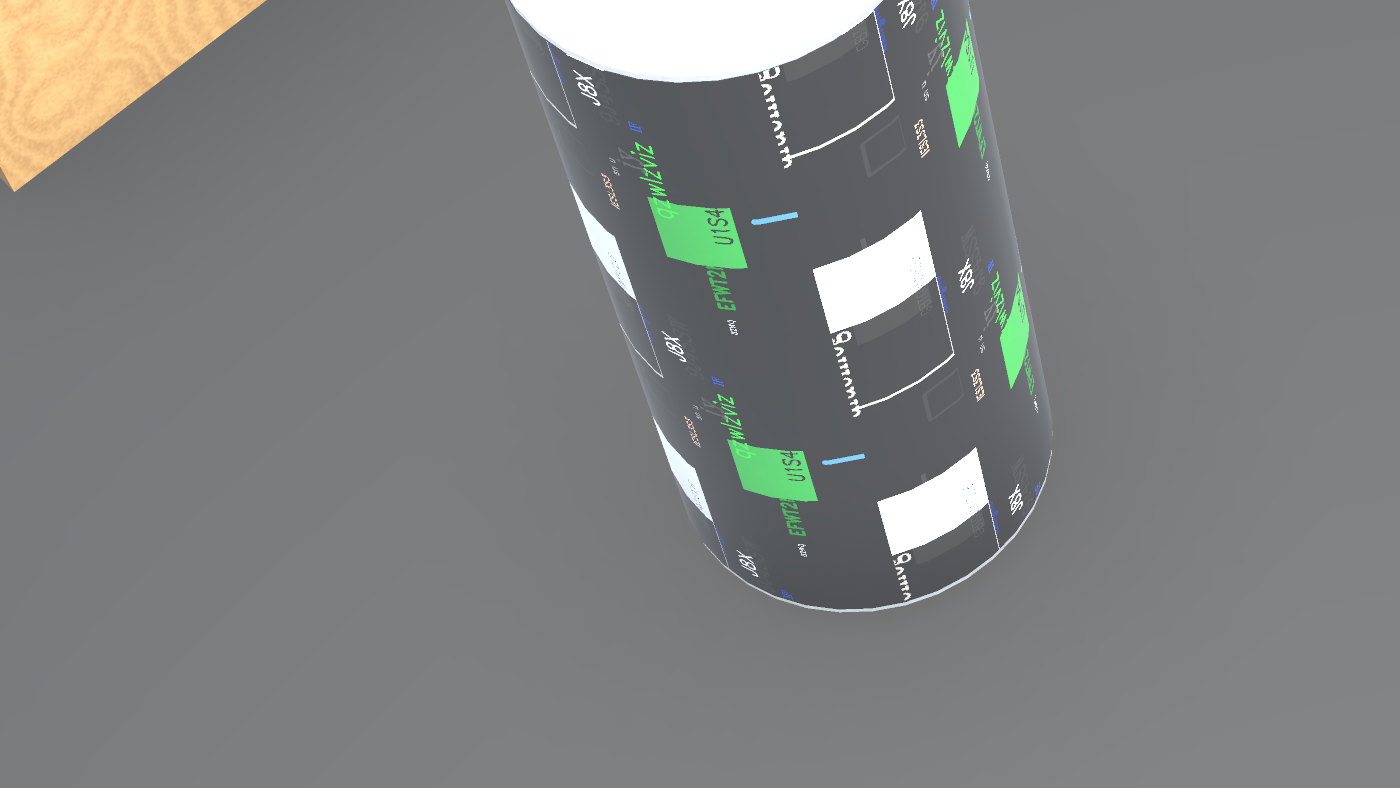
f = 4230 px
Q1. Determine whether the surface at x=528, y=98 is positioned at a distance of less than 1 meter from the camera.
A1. yes

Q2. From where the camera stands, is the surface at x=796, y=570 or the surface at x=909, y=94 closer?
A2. the surface at x=909, y=94

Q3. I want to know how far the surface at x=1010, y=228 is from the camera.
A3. 0.543 meters

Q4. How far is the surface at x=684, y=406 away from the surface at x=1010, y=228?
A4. 0.048 meters

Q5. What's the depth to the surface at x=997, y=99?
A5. 0.624 meters

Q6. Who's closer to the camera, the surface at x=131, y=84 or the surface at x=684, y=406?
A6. the surface at x=684, y=406

